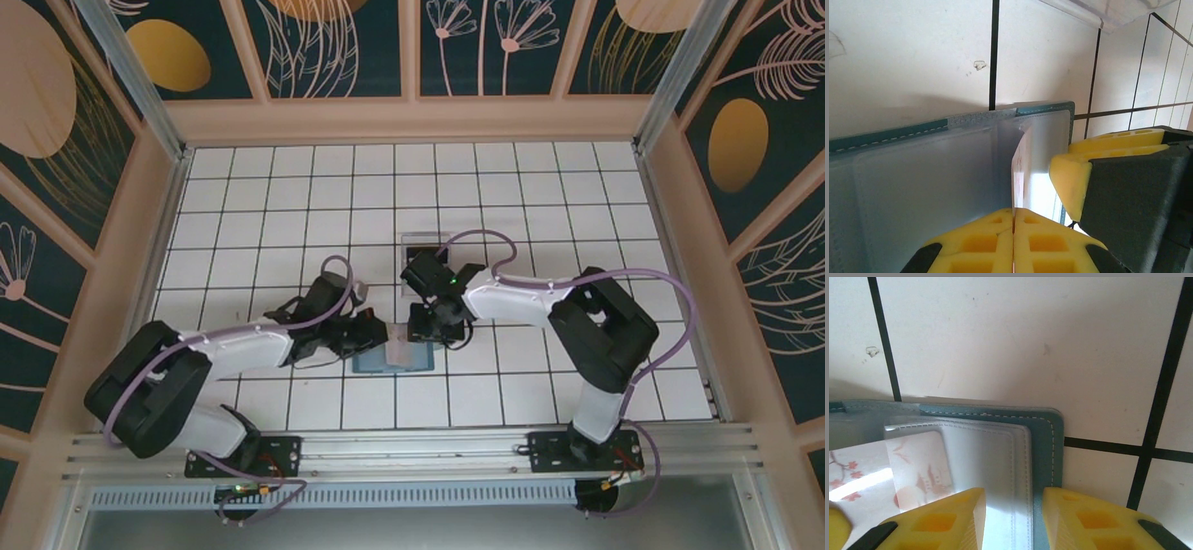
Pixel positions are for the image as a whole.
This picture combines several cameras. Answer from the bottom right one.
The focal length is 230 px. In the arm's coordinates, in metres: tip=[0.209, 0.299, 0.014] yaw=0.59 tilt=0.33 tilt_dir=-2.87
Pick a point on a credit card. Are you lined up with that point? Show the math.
Credit card: at (917, 467)
Where the gripper would land: (1015, 498)
Gap right in the picture ≈ -0.039 m
Gap up in the picture ≈ 0.013 m
Picture right, in the arm's axes = (cos(yaw), sin(yaw)) = (cos(0.59), sin(0.59)) = (0.831, 0.556)
Picture up, in the arm's axes = (-sin(yaw), cos(yaw)) = (-0.556, 0.831)
Move = gap right * picture right + gap up * picture up = -0.039 * (0.831, 0.556) + 0.013 * (-0.556, 0.831) = (-0.040, -0.011) m
Goal = tip + move = (0.209, 0.299) + (-0.040, -0.011) = (0.169, 0.288) m
Length of the move = sqrt((-0.040)^2 + (-0.011)^2) = 0.041 m
Lined up (within 0.02 m)? 0.041 >= 0.02, so no
